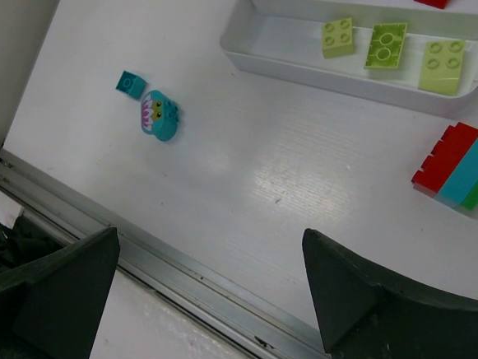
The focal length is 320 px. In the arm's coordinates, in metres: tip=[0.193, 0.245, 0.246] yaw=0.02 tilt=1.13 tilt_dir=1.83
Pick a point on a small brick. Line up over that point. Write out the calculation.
Small brick: at (128, 83)
Spot straight below the gripper: (314, 250)
Error right in the image ≈ -0.251 m
Error up in the image ≈ 0.248 m
Image right, in the arm's axes = (cos(yaw), sin(yaw)) = (cos(0.02), sin(0.02)) = (1.000, 0.020)
Image up, in the arm's axes = (-sin(yaw), cos(yaw)) = (-0.020, 1.000)
Move = error right × image right + error up × image up = -0.251 × (1.000, 0.020) + 0.248 × (-0.020, 1.000) = (-0.256, 0.243) m
Goal = tip + move = (0.193, 0.245) + (-0.256, 0.243) = (-0.063, 0.488) m
Length of the move = √((-0.256)² + 0.243²) = 0.353 m
Lined up before moving (within 0.02 m)? 0.353 ≥ 0.02, so no
